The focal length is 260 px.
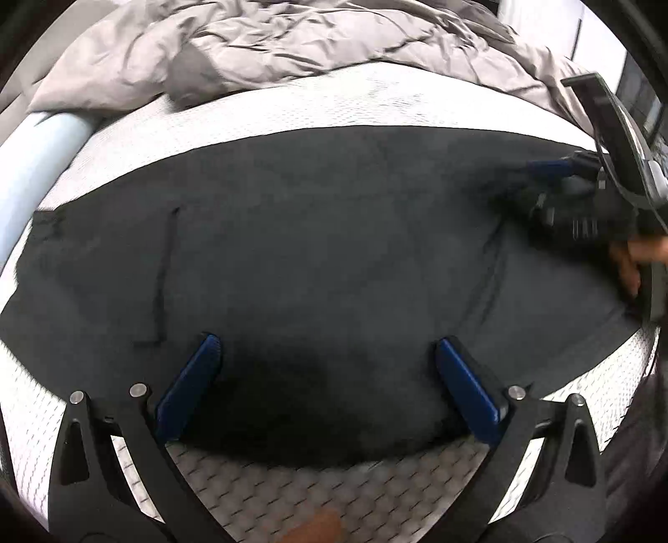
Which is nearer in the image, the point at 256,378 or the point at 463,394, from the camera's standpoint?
the point at 463,394

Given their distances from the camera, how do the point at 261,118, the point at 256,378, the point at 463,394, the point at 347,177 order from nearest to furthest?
the point at 463,394, the point at 256,378, the point at 347,177, the point at 261,118

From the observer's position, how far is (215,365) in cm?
10.4

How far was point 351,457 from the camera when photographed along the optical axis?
9.6 cm

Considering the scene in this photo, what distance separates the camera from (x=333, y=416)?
106 millimetres

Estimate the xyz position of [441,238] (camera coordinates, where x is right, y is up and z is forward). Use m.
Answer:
(0.071, 0.017, 0.151)

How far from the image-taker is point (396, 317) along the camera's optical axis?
128mm

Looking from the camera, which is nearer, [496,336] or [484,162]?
[496,336]

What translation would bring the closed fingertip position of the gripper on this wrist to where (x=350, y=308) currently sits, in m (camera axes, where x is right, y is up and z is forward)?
(0.011, 0.012, 0.001)

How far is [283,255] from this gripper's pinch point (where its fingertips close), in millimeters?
51

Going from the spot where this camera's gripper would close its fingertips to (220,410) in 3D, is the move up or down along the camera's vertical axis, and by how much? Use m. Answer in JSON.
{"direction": "down", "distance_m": 0.038}

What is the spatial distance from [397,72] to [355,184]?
411 mm

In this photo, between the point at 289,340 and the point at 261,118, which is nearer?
the point at 289,340

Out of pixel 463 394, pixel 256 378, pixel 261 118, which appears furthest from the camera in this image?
pixel 261 118

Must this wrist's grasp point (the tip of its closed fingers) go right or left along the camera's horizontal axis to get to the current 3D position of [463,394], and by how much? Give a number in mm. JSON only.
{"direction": "right", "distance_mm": 53}

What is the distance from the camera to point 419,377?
0.114 m

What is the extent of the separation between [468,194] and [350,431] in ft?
0.569

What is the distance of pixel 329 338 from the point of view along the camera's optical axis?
124 mm

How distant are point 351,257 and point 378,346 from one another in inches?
2.04

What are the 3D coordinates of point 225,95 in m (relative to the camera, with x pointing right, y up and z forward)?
(-0.167, 0.272, 0.321)

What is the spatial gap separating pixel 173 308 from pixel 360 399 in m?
0.116

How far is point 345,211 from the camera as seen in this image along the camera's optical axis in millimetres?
162

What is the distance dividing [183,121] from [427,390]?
1.351 ft

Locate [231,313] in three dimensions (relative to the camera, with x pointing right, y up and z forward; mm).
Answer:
(-53, -26, 131)

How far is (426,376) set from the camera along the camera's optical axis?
11.4cm

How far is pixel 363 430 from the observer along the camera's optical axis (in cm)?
10.3

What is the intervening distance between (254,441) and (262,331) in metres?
0.058
